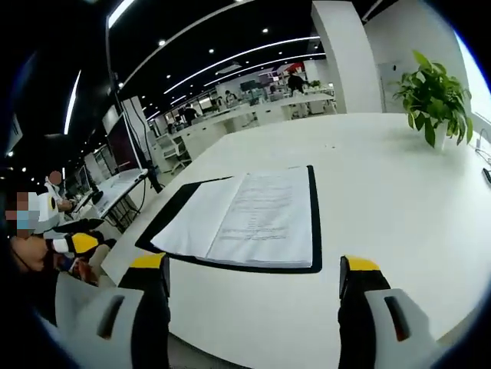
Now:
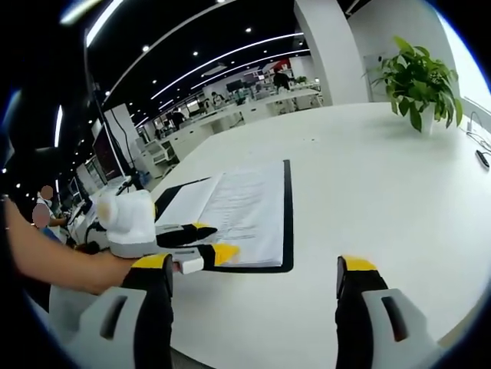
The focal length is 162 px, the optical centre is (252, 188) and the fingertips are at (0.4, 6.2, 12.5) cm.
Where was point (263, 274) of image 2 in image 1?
[292, 274]
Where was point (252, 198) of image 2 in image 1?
[281, 201]
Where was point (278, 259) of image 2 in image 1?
[308, 261]
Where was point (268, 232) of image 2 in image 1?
[298, 234]
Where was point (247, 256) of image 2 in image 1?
[277, 256]
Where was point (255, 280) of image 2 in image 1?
[283, 280]
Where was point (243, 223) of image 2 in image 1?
[272, 224]
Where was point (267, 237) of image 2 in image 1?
[297, 239]
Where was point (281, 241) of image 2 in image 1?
[310, 243]
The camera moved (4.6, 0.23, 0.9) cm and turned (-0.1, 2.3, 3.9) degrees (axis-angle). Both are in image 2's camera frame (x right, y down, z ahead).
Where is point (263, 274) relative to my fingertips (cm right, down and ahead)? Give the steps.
Same point in image 1: (292, 274)
Lens distortion: too large to triangulate
Depth ≈ 20.4 cm
Right of the camera ≈ 1.6 cm
Down from the camera ≈ 12.0 cm
Offset = (right, down, depth) - fingertips = (1.6, 12.0, 20.4) - (0.4, 6.2, 12.5) = (1.2, 5.8, 7.9) cm
Would closing now pinch that exact spot? no
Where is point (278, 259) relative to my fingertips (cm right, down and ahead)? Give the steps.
Same point in image 1: (308, 261)
Lens distortion: too large to triangulate
Depth ≈ 20.7 cm
Right of the camera ≈ 3.7 cm
Down from the camera ≈ 9.8 cm
Offset = (right, down, depth) - fingertips = (3.7, 9.8, 20.7) - (0.4, 6.2, 12.5) = (3.3, 3.6, 8.2) cm
Would closing now pinch that exact spot? no
